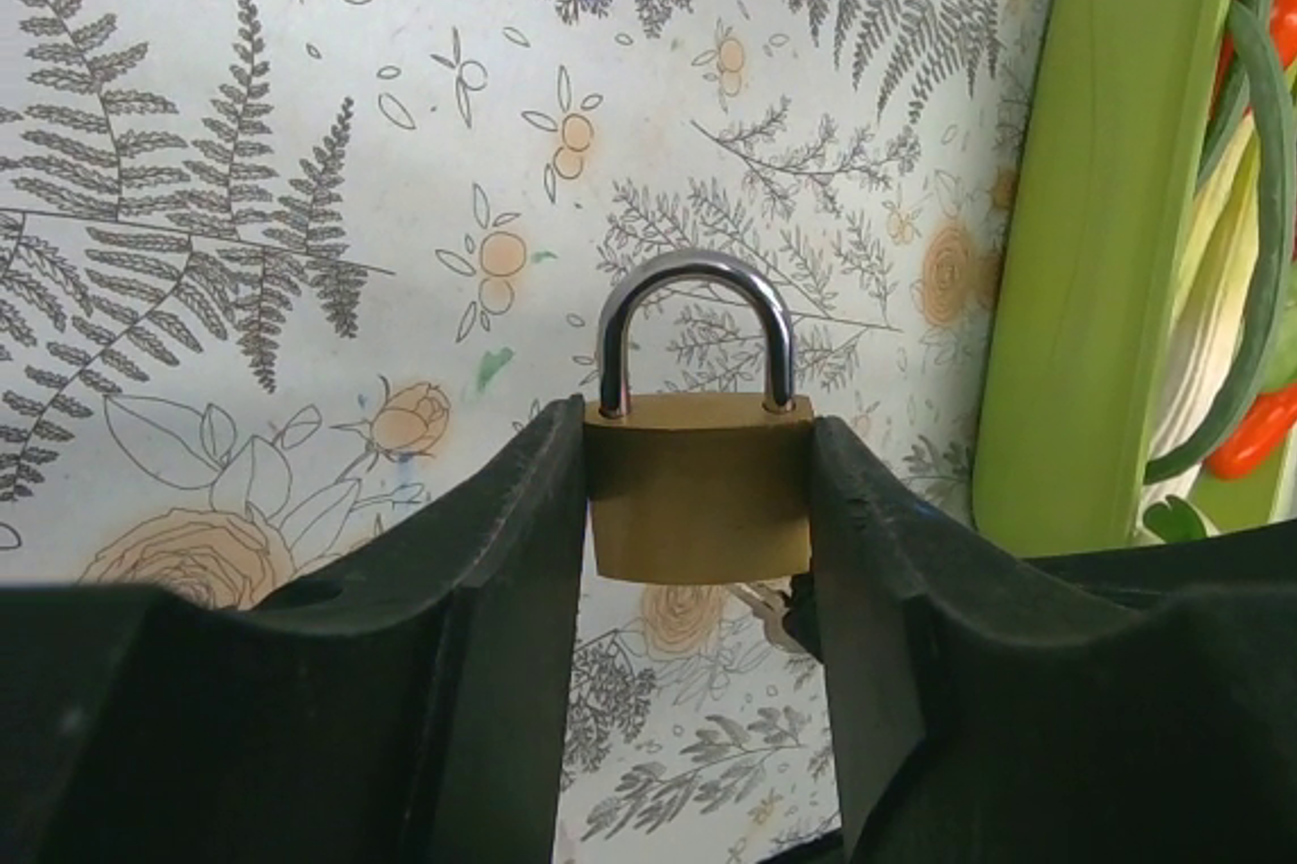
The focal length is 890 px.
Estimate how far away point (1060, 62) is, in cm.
38.0
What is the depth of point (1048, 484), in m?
0.362
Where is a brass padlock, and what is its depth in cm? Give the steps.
Pixel: (697, 477)
Edge pixels: (699, 250), (699, 583)
Span in pixels = 583 - 250 = 333 px
Actual span ≈ 5.2 cm
Depth = focal length · actual span / span in pixels = 890 · 5.2 / 333 = 13.9 cm
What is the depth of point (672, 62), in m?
0.242
